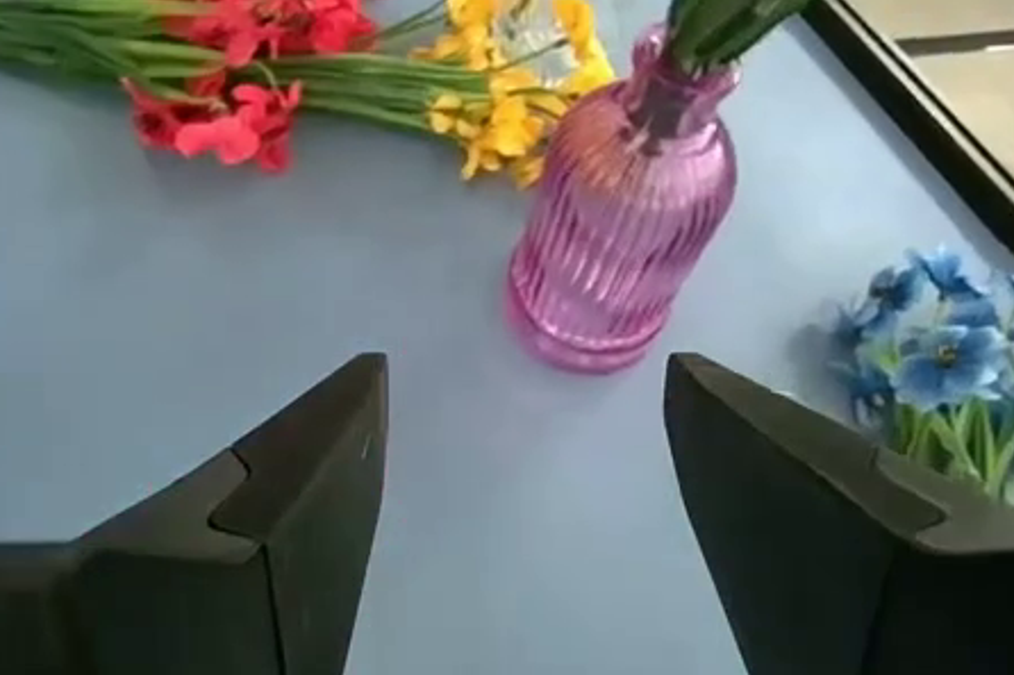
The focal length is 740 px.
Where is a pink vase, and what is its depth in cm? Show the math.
Location: (624, 226)
Edges: (544, 162), (705, 247)
Apparent size = √((705 - 544)² + (247 - 162)²) = 182 px
Actual size ≈ 5.5 cm
Depth = focal length × actual size / apparent size = 740 × 5.5 / 182 = 22.4 cm
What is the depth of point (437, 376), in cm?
27.2
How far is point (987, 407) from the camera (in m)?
0.259
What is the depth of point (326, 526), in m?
0.073
